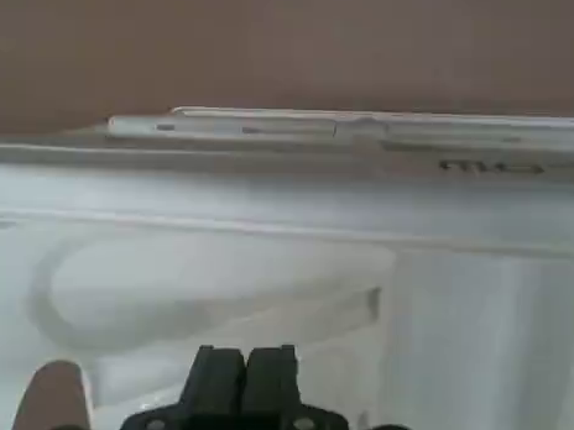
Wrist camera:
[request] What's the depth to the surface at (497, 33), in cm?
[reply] approx. 29.1 centimetres
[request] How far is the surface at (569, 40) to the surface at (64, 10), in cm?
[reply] approx. 33.1 centimetres
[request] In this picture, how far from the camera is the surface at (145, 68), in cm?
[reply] approx. 33.8 centimetres
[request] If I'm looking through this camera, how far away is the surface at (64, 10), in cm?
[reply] approx. 33.6 centimetres
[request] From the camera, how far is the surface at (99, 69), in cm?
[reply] approx. 34.4 centimetres
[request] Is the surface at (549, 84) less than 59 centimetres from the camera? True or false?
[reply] true
